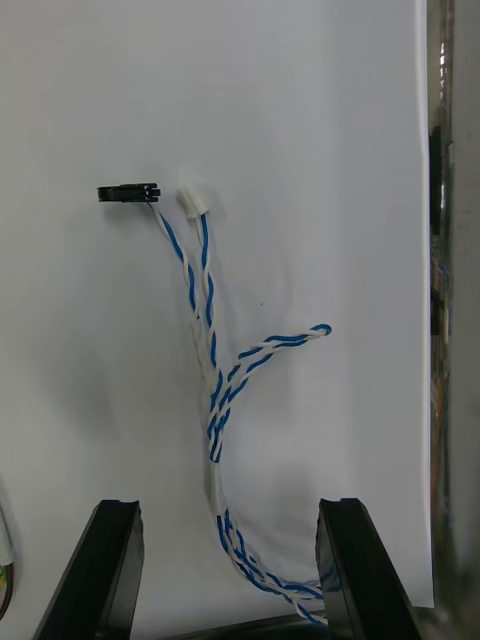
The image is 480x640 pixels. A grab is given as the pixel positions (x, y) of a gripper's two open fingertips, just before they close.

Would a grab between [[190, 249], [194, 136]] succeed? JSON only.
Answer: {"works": false, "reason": "misses"}

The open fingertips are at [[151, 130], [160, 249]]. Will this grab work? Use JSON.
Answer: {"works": true}

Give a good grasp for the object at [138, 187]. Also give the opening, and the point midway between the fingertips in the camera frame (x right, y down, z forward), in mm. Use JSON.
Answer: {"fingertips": [[132, 131], [132, 246]], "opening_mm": 27, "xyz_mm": [-25, -32, 98]}

